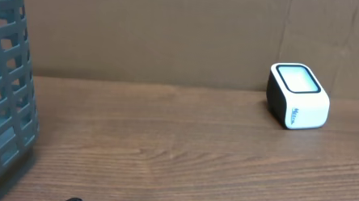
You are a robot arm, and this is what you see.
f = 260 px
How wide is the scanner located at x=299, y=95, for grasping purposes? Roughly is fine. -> 12 centimeters
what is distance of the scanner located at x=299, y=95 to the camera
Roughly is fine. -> 47 centimeters
